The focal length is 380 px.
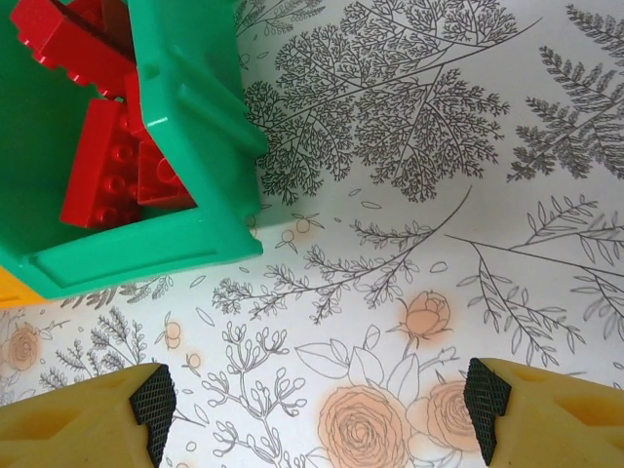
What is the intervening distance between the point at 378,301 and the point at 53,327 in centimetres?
20.3

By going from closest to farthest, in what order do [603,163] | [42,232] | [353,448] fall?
1. [603,163]
2. [353,448]
3. [42,232]

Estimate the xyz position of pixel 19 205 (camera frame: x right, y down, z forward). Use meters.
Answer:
(-0.138, -0.013, 0.176)

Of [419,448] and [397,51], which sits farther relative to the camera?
[397,51]

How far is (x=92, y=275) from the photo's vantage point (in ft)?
0.574

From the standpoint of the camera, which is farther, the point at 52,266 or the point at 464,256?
the point at 52,266

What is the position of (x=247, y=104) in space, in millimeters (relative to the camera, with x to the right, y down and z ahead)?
(-35, -67, 197)

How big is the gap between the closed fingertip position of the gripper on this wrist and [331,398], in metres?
0.080

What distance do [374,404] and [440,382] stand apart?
0.029 metres

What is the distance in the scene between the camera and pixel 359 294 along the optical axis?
0.165 meters

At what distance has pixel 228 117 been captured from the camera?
0.489 ft

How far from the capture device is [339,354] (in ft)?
0.544

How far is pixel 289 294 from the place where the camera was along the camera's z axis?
0.177m

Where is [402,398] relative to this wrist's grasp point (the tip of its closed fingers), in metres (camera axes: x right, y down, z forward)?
(0.034, 0.031, 0.061)

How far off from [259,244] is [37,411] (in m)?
0.099

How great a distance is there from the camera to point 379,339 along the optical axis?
16.0 centimetres

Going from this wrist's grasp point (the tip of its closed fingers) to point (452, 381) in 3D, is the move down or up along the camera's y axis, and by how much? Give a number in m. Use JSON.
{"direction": "down", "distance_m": 0.022}

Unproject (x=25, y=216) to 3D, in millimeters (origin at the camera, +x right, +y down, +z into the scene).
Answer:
(-136, -8, 177)

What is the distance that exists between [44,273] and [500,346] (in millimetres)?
200

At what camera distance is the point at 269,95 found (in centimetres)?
19.3

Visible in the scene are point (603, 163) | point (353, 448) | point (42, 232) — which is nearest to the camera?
point (603, 163)

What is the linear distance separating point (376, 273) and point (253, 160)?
0.082m

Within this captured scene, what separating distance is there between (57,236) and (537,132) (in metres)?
0.224

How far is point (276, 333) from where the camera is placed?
0.582 feet

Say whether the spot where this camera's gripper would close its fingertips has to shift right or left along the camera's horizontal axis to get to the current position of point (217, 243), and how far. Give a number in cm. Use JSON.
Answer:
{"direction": "left", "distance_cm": 4.0}

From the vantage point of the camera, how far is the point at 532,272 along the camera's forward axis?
0.142m
